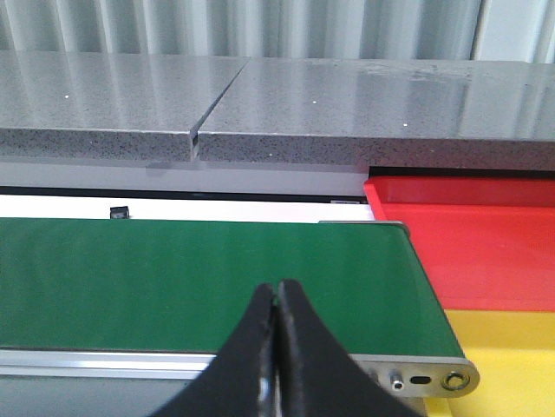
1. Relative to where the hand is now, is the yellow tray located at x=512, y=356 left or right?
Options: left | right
right
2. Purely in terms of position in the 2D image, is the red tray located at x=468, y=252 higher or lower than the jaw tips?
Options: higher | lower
higher
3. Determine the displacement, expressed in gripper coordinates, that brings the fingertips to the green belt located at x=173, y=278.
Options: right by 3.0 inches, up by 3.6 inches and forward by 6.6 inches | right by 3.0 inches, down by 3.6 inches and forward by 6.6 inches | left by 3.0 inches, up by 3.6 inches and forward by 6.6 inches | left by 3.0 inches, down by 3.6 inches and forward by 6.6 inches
left by 3.0 inches, down by 3.6 inches and forward by 6.6 inches
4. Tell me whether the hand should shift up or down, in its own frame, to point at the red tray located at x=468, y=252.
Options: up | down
down
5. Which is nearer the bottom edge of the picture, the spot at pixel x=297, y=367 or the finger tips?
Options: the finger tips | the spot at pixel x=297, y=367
the spot at pixel x=297, y=367
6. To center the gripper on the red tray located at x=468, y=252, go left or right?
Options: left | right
right
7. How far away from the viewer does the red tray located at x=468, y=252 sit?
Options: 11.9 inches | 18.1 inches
18.1 inches
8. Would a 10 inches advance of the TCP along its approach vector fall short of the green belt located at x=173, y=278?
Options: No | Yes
No
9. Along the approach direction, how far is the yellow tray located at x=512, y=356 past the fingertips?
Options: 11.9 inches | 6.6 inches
6.6 inches
